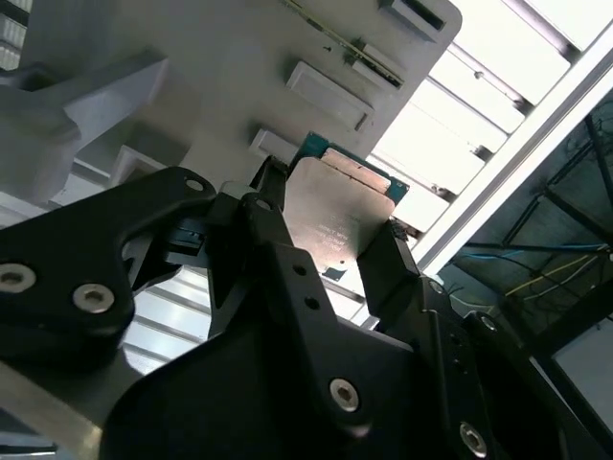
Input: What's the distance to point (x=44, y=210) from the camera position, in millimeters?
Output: 283 millimeters.
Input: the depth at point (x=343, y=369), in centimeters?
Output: 6.8 centimeters.
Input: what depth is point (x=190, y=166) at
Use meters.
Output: 0.265 meters.
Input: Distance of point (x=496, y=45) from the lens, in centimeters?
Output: 24.1 centimeters.
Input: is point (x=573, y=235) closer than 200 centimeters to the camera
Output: Yes.
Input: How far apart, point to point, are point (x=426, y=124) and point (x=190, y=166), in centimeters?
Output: 16.8 centimeters.
